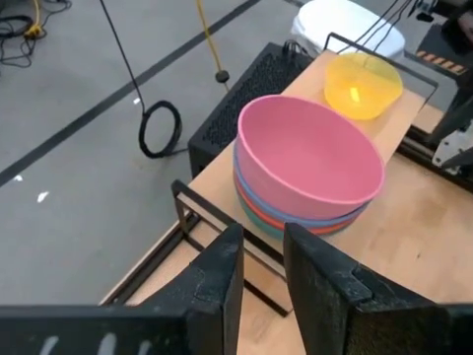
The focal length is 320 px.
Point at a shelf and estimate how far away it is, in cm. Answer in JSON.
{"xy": [406, 106], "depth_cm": 52.6}
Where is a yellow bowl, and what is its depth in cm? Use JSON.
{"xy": [362, 84], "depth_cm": 51.7}
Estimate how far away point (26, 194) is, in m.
1.47
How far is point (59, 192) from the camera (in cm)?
148.8
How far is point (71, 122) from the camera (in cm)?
170.5
